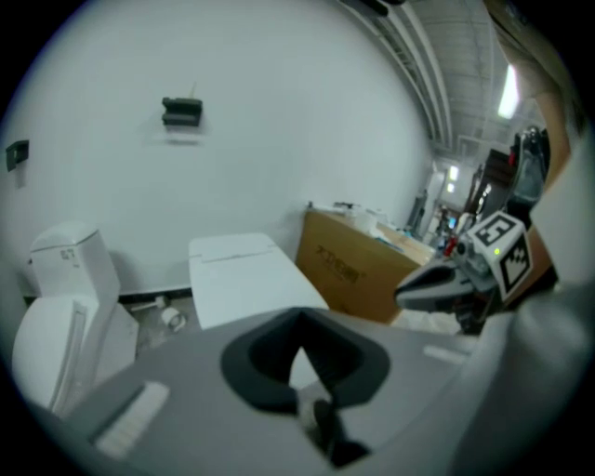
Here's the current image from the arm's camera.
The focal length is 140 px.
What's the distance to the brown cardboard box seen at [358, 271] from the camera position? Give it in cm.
68.1 cm
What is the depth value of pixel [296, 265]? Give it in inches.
45.8 in
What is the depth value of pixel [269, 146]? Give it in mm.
669 mm
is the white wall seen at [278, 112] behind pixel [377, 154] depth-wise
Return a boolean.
False
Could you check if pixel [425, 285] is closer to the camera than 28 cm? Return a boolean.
True
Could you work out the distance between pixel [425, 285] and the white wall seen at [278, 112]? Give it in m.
0.914 m
